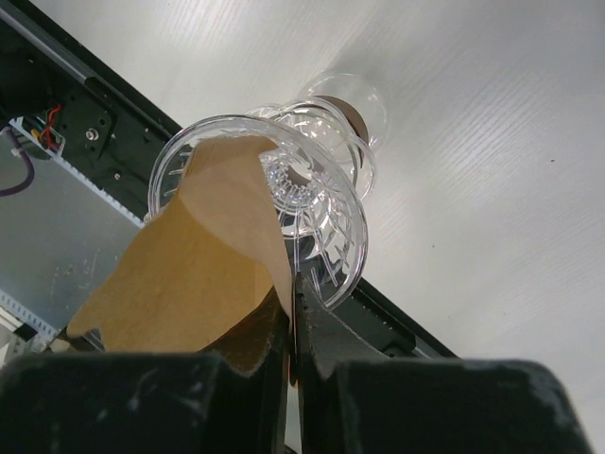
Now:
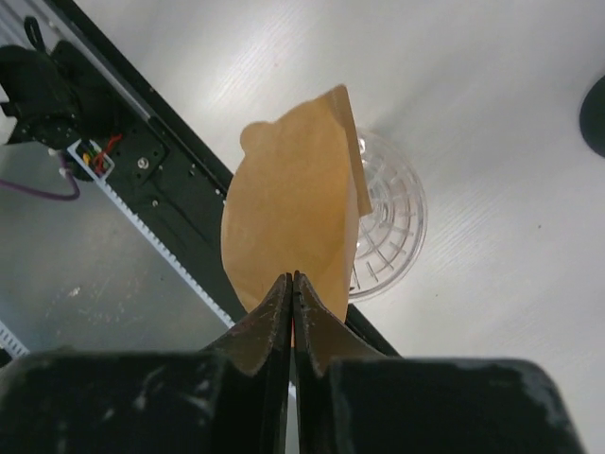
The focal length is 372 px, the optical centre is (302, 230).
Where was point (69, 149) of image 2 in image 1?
[15, 126]
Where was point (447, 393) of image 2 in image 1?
on the gripper
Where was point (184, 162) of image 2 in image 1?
[136, 126]
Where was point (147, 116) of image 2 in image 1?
[83, 78]
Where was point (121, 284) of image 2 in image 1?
[109, 259]
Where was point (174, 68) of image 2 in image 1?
[95, 14]
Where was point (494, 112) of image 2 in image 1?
[491, 18]
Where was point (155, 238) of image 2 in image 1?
[129, 212]
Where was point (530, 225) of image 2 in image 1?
[540, 160]
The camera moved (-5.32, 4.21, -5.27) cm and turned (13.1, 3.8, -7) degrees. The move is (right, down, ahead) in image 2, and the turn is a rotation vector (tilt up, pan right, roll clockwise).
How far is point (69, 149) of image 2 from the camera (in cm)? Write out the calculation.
Same point in image 1: (15, 126)
Lens distortion: small
Corrected for the turn = (15, 126) rotated by (-13.1, -3.8, 7) degrees = (-1, 175)
Parallax in x = -1 - 69 = -70 px
Pixels from centre = -1 - 302 = -303 px
Depth = (focal length * move right - pixels from centre * move ahead) / parallax = (372 * (-5.32) - (-303) * (-5.27)) / (-70) = (-1979.04 - 1596.81) / (-70) = -3575.85 / (-70) = 51.1 cm
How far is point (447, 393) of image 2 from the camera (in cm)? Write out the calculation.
Same point in image 1: it moves with the camera, so can't triangulate
Depth: about 3.1 cm
